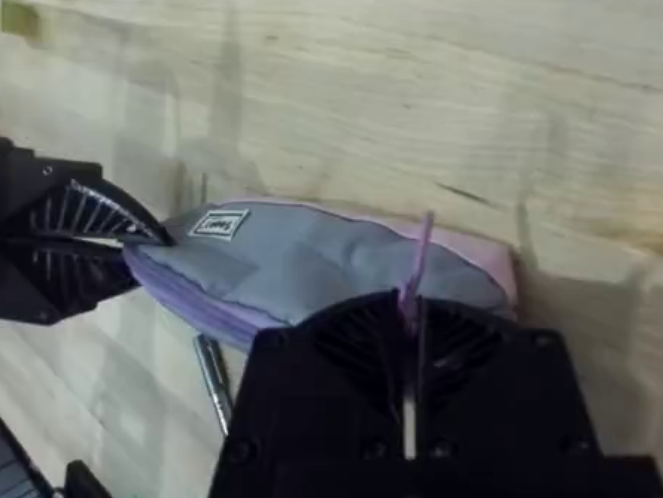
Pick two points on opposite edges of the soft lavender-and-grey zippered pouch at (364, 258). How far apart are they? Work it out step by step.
Physical size ≈ 17.2 cm
Edges: (145, 287), (495, 242)
Size in pixels = √((495 − 145)² + (287 − 242)²) = 353 px
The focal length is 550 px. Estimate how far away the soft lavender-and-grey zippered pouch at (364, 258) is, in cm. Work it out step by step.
Depth = focal length × physical size ÷ size in pixels = 550 × 17.2 ÷ 353 = 26.8 cm
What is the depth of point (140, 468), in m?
0.488
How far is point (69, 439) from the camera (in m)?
0.574
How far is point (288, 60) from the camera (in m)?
0.346
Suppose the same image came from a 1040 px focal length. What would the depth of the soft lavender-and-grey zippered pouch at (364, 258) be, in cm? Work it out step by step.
Depth = focal length × physical size ÷ size in pixels = 1040 × 17.2 ÷ 353 = 50.7 cm
